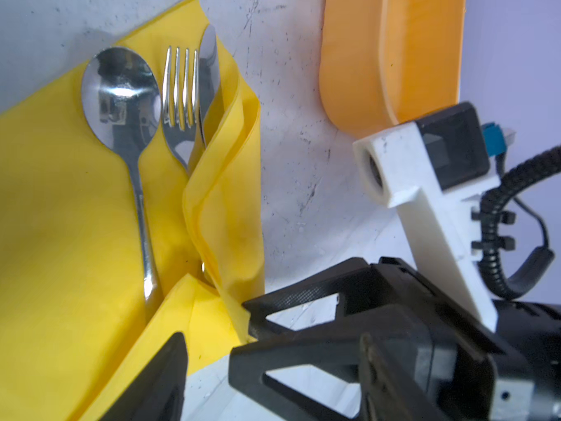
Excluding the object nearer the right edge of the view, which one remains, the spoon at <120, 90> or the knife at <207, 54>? the spoon
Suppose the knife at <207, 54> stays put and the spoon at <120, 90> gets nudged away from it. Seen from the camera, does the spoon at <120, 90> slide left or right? left
